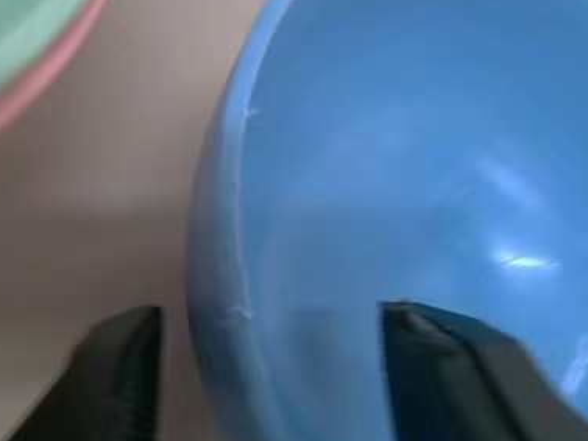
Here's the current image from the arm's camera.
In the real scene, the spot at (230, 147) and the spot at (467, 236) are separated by 10.9 cm, point to point.
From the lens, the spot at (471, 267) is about 17.6 cm away.
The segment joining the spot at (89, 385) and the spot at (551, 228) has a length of 15.4 cm.
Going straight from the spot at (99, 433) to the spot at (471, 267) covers 13.3 cm.
